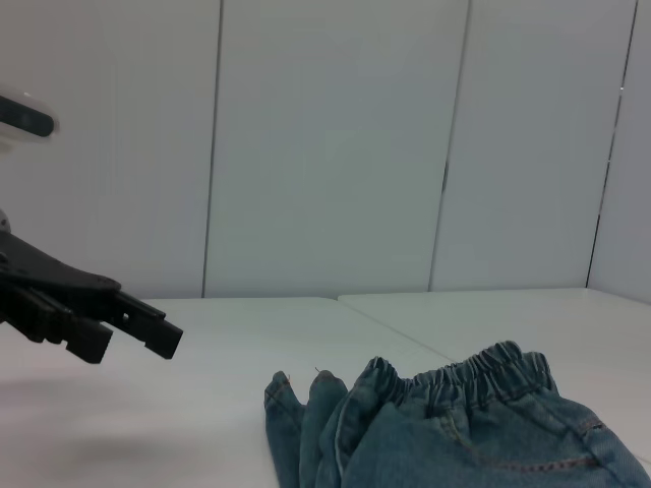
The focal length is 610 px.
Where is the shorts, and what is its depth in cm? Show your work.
Pixel: (489, 428)
Opposite edges: (264, 414), (595, 414)
Apparent size = 595 - 264 = 331 px
Actual size ≈ 23.7 cm
Distance from the camera = focal length × actual size / apparent size = 610 × 23.7 / 331 = 43.7 cm
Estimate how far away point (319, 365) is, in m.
0.64
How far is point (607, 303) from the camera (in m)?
1.10
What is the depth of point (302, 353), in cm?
66.6
